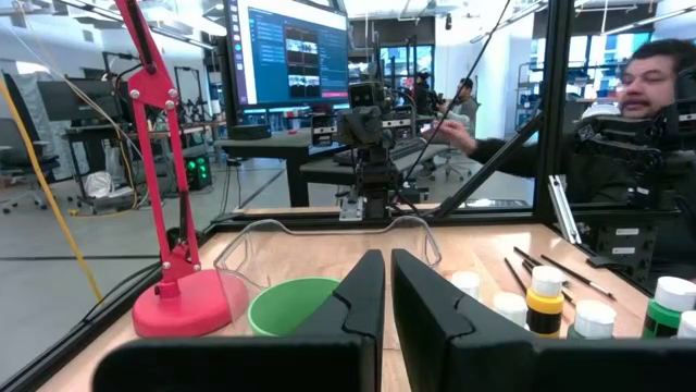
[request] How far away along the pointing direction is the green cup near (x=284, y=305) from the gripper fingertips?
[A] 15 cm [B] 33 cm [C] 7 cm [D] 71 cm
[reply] [A] 15 cm
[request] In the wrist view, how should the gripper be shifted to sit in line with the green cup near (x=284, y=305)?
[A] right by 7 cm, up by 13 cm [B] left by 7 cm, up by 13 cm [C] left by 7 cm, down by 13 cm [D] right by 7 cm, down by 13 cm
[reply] [C] left by 7 cm, down by 13 cm
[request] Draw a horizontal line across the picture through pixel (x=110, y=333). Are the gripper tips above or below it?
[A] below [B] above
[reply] [B] above
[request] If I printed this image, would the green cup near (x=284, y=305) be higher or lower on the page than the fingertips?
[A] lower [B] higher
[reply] [A] lower
